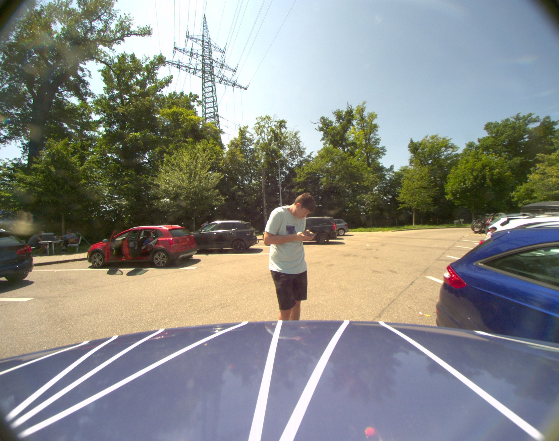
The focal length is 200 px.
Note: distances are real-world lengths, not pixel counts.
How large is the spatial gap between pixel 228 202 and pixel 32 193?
14729 mm

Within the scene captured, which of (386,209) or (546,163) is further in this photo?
(386,209)

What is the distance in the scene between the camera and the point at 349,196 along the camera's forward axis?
29590 mm

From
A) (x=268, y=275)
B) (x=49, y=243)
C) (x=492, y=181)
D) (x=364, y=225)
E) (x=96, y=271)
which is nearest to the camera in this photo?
(x=268, y=275)

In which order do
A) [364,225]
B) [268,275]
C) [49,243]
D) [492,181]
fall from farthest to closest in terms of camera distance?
[364,225] → [492,181] → [49,243] → [268,275]

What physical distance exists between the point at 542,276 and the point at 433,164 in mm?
46588

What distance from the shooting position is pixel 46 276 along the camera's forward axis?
678 cm

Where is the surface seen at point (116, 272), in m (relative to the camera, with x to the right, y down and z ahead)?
(-5.75, 1.85, 6.99)

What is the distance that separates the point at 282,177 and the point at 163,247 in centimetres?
2518

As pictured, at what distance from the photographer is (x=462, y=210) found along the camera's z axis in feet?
126

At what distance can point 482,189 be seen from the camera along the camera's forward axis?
23549 mm

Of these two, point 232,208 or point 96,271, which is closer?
point 96,271

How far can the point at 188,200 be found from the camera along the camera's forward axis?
15.9m

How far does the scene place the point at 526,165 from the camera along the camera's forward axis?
47.2 m

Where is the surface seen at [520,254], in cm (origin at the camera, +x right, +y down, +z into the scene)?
(181, 26, 146)

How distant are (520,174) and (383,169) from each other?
37.8 meters

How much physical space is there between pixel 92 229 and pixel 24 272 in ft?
55.5

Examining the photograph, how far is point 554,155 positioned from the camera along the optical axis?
1358 cm

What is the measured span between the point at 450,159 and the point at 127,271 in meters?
57.3

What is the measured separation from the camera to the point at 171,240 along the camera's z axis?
715cm

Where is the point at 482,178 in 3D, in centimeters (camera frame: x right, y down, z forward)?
(2454, -503, 2372)

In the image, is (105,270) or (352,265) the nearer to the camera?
(352,265)

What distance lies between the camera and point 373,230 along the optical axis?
21616mm
